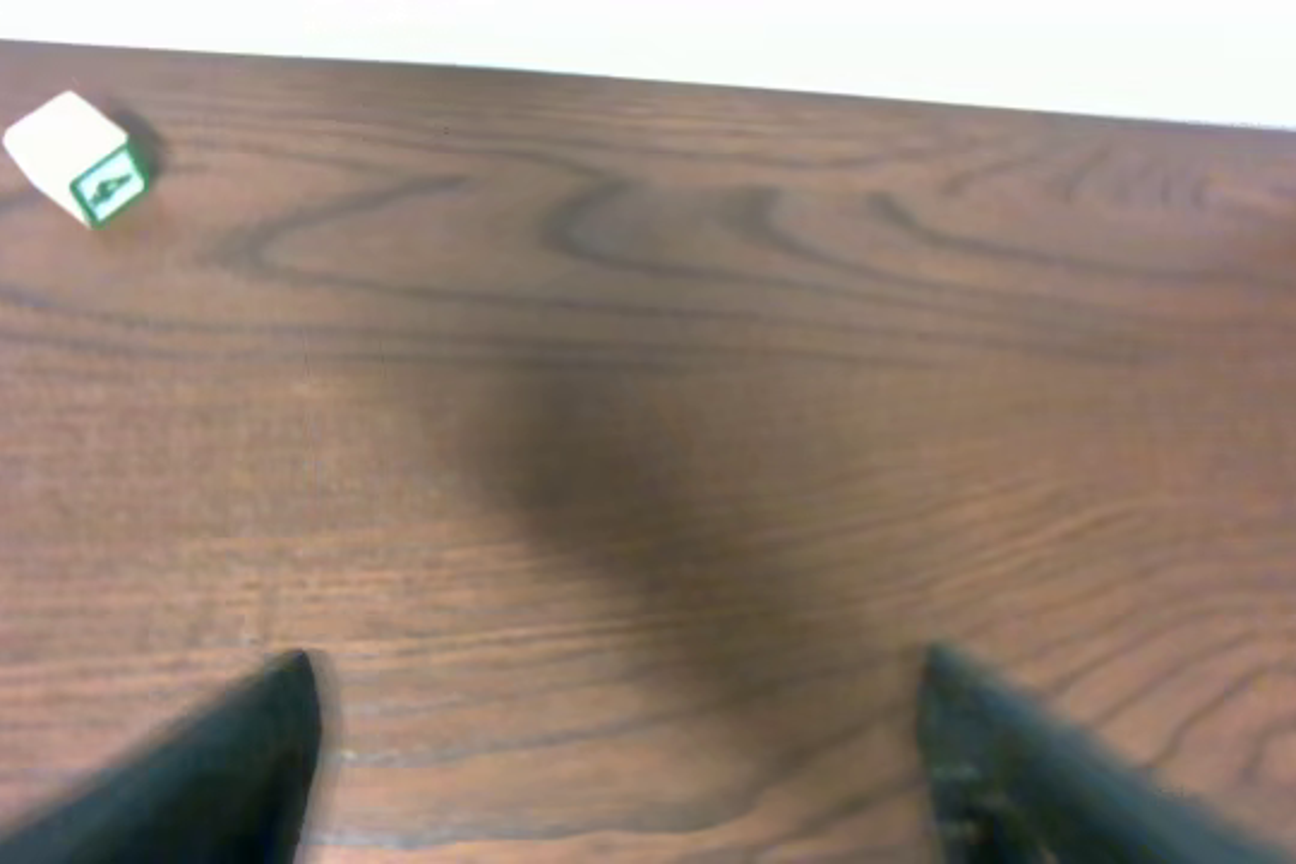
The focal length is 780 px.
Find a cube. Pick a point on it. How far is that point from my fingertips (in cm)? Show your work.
Where the fingertips would meet: pixel (601, 714), depth ~ 9.5 cm
Cube: pixel (68, 145), depth ~ 28.4 cm
Ahead = object depth - fingertip depth = 28.4 - 9.5 = 18.9 cm
Right of the fingertips ~ -19.7 cm
Down from the fingertips ~ -13.9 cm
Total distance = sqrt(ahead**2 + right**2 + down**2) = sqrt(18.9**2 + (-19.7)**2 + (-13.9)**2) = 30.6 cm
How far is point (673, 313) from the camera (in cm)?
34.4
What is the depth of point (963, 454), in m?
0.348
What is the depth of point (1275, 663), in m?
0.342
